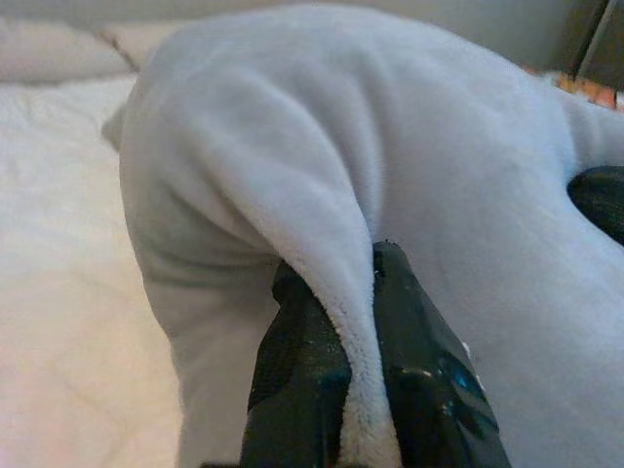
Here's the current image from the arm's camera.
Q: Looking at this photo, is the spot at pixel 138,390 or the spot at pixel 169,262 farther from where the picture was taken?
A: spot at pixel 138,390
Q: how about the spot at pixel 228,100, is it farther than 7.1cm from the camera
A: yes
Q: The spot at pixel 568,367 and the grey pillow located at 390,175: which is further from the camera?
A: grey pillow located at 390,175
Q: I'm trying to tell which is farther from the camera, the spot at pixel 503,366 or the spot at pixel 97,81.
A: spot at pixel 97,81
